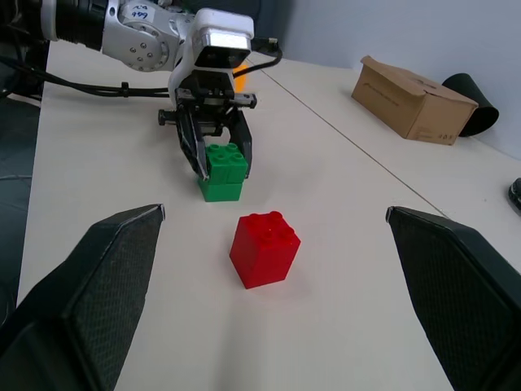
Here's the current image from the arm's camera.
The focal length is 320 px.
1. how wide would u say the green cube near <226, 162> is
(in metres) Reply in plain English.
Approximately 0.032 m.
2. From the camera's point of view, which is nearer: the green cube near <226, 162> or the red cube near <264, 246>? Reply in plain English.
That would be the red cube.
